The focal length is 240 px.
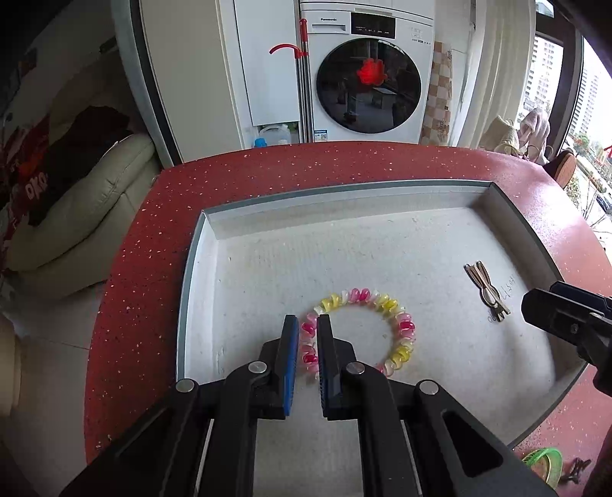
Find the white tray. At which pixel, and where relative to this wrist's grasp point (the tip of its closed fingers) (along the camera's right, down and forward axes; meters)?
[344,213], offset (0.030, -0.075, 0.064)

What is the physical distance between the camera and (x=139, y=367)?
133 millimetres

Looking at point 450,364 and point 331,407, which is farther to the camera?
point 450,364

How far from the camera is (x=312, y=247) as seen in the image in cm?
18.4

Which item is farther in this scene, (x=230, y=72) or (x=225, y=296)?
(x=230, y=72)

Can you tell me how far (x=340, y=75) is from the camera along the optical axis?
77.2 centimetres

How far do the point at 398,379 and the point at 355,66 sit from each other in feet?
3.608

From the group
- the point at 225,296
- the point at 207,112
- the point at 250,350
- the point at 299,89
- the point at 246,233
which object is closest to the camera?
the point at 250,350

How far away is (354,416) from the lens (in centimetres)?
6.4

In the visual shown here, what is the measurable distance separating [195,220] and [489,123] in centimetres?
124.0

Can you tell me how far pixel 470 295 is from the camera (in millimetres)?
149

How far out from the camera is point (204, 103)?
0.601m

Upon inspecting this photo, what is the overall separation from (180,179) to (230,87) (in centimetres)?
55.1

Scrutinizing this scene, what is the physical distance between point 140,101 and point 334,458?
1015mm

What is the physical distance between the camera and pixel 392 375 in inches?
4.84

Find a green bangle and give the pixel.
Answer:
(545, 464)

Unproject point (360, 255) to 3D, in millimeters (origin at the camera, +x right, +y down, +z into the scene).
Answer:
(40, -4, 176)

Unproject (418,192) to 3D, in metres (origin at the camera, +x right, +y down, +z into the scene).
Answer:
(0.098, -0.061, 0.188)

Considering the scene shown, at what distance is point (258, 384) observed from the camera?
0.234 feet
